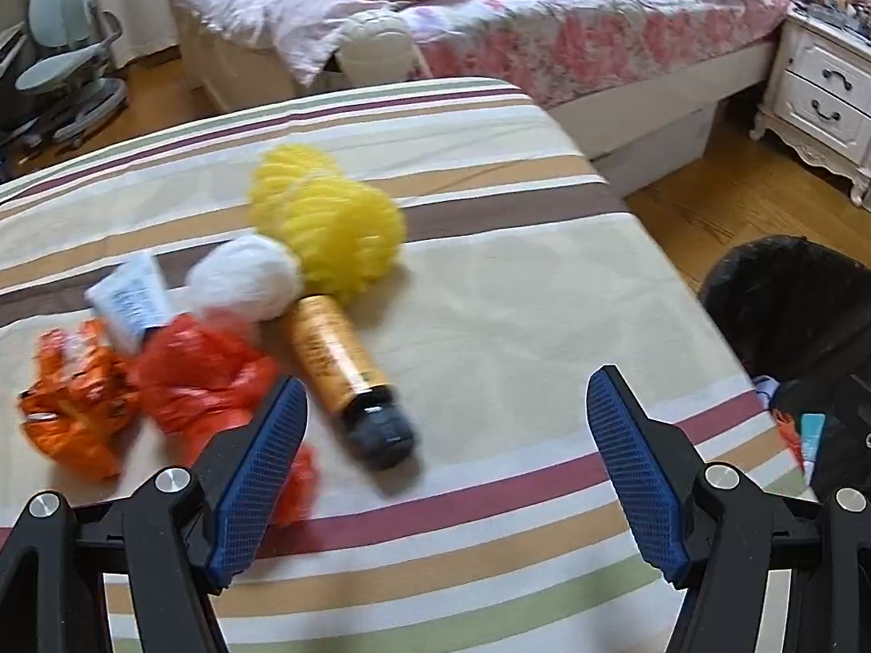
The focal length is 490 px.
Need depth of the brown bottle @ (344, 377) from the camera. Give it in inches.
The estimated depth of the brown bottle @ (344, 377) from the camera is 6.3in.

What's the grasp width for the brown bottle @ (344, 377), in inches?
From the image, the width of the brown bottle @ (344, 377) is estimated at 0.9in.

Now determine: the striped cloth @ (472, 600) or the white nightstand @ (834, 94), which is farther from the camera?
Between the striped cloth @ (472, 600) and the white nightstand @ (834, 94), the object deeper in the scene is the white nightstand.

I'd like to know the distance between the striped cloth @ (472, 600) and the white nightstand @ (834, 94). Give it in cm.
The actual distance between the striped cloth @ (472, 600) and the white nightstand @ (834, 94) is close to 187.0cm.

